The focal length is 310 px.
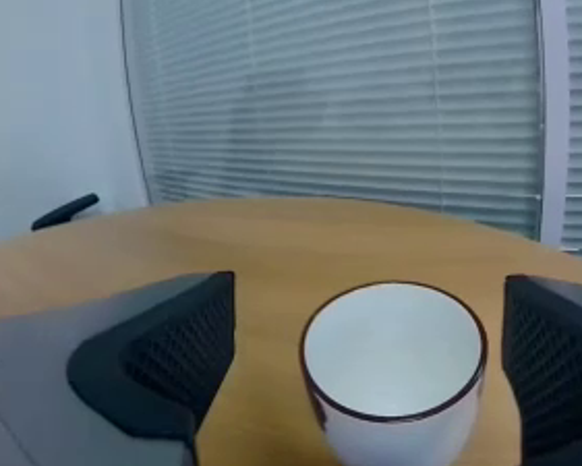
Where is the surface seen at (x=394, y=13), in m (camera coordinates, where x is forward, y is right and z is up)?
(0.370, 0.146, 0.325)

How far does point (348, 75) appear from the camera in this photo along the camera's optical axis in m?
0.465

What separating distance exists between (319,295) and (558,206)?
347 millimetres

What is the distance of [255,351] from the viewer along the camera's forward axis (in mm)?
272

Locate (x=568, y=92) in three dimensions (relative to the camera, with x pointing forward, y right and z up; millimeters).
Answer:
(266, 348, 154)

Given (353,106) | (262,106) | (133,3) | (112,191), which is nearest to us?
(353,106)

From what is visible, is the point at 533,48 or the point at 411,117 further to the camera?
the point at 411,117

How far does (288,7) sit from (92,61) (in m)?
0.838

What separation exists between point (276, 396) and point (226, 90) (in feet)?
1.996

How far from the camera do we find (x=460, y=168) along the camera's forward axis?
42.7cm

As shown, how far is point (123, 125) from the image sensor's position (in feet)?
3.093

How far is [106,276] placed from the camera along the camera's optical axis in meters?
0.405

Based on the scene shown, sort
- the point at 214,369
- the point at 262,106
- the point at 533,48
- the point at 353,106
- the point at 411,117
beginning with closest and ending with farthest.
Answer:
the point at 214,369, the point at 533,48, the point at 411,117, the point at 353,106, the point at 262,106

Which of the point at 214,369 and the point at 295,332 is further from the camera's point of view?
the point at 295,332

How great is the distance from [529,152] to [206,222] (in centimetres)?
51.1

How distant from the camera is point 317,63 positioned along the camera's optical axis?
1.603ft

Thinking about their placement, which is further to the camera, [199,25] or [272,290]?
[199,25]

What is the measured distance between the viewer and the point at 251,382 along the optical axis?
24.4cm

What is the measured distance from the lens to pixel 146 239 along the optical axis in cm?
49.7

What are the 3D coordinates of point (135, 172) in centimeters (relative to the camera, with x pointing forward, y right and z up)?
(100.4, -50.6, 16.6)

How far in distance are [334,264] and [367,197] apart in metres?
0.225

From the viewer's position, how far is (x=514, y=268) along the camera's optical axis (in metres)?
0.273

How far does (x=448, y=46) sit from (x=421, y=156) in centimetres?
18.0
